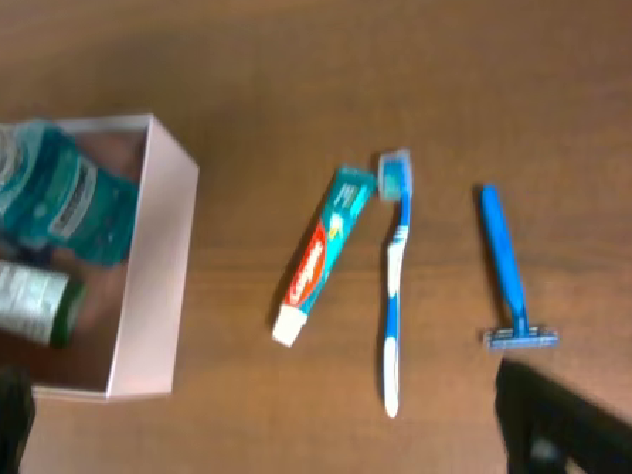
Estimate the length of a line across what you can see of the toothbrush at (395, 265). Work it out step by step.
Actual span ≈ 19.2 cm
Edges: (395, 152), (395, 413)
Span in the image = 413 - 152 = 261 px
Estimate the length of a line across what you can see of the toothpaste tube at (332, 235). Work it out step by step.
Actual span ≈ 14.6 cm
Edges: (286, 345), (359, 172)
Span in the image = √((359 - 286)² + (345 - 172)²) = 188 px
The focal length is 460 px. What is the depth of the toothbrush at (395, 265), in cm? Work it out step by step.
Depth = focal length × actual span / span in the image = 460 × 19.2 / 261 = 33.8 cm
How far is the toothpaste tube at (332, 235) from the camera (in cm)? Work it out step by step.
Depth = focal length × actual span / span in the image = 460 × 14.6 / 188 = 35.7 cm
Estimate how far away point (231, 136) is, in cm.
41.5
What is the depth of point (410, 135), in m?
0.372
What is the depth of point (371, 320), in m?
0.335
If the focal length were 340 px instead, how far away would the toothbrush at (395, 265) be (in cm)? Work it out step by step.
Depth = focal length × actual span / span in the image = 340 × 19.2 / 261 = 25.0 cm
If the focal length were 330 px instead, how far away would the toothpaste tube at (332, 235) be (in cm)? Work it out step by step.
Depth = focal length × actual span / span in the image = 330 × 14.6 / 188 = 25.6 cm
